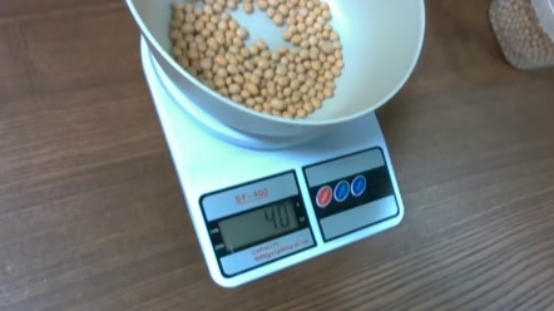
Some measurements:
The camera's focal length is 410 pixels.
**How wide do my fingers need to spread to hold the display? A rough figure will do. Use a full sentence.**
The display has a width of 20 mm.

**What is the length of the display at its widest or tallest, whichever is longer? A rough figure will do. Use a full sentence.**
Judging from the image, the display is about 51 mm long.

